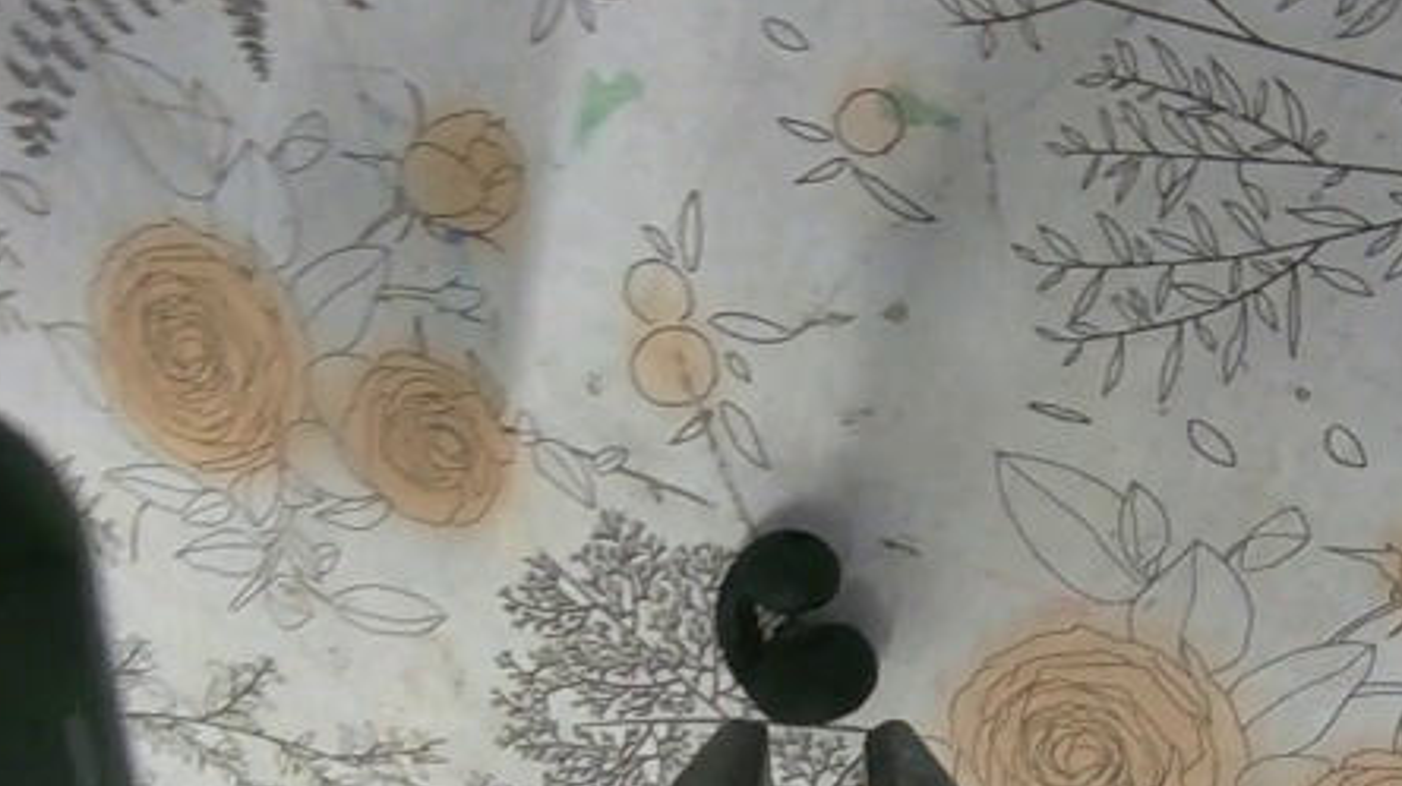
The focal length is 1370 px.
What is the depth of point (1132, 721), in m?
0.185
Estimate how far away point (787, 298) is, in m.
0.178
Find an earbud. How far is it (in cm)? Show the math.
Location: (803, 664)
Edges: (753, 539), (826, 721)
Apparent size = sqrt((826 - 753)**2 + (721 - 539)**2) = 196 px
Physical size ~ 2.7 cm
Depth = focal length * physical size / apparent size = 1370 * 2.7 / 196 = 18.9 cm
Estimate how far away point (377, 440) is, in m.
0.206
